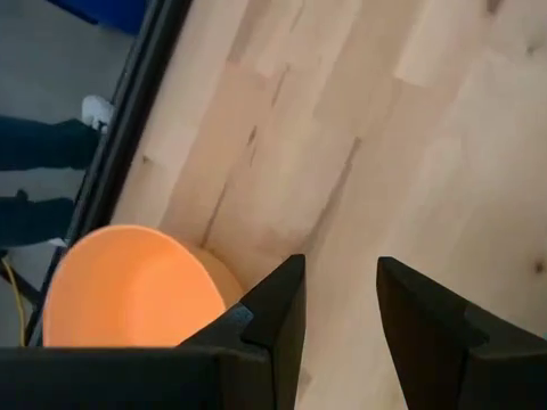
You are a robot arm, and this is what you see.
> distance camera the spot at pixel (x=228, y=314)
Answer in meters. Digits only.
0.070
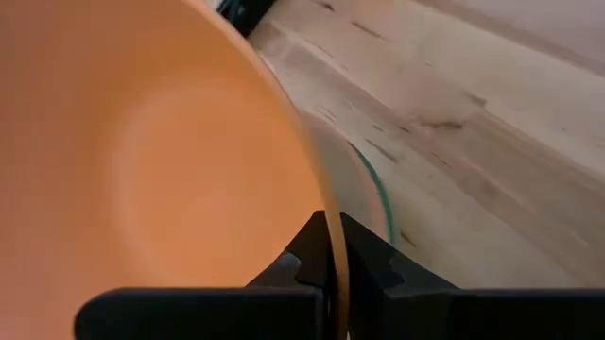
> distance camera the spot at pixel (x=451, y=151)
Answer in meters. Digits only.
0.214
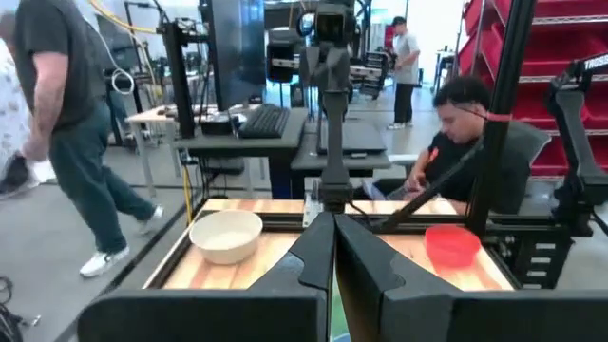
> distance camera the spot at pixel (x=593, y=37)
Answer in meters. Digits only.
1.903
